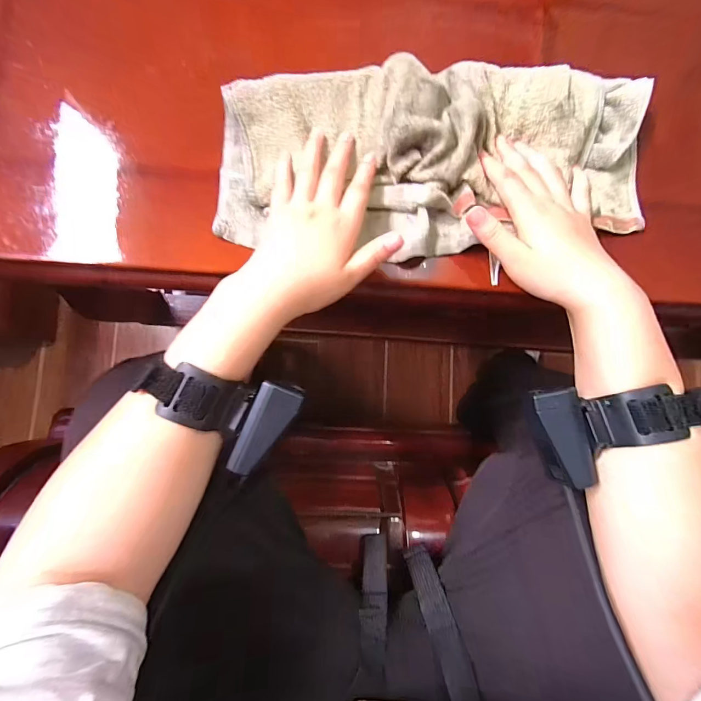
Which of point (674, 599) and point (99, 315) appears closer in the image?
point (674, 599)

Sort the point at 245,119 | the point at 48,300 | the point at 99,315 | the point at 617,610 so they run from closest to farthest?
1. the point at 617,610
2. the point at 245,119
3. the point at 99,315
4. the point at 48,300

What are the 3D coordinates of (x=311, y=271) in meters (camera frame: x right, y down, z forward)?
(-0.027, -0.054, 0.240)

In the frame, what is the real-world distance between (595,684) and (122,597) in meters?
0.32

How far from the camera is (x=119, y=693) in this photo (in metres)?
0.17

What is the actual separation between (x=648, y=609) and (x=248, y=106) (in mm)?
459

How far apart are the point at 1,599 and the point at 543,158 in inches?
17.80

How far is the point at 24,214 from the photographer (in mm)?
295

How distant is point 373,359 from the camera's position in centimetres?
75.9

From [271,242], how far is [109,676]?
25.8 cm

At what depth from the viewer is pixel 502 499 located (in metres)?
0.36

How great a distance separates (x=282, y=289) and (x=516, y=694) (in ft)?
1.14

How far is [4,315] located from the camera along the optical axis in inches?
22.86

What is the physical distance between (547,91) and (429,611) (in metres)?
0.46

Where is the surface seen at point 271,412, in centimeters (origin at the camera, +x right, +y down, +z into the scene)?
(-5.3, 4.2, 23.3)

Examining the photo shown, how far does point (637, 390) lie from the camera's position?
228 mm

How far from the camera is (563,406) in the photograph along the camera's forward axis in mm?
239

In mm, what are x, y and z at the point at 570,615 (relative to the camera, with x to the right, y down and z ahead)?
(168, 203, 265)

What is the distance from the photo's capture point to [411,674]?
0.29 m

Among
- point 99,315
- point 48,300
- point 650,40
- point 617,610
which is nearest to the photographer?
point 617,610

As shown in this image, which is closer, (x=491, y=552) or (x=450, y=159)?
(x=450, y=159)

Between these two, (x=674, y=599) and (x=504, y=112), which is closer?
(x=674, y=599)

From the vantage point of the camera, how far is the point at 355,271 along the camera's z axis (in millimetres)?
256
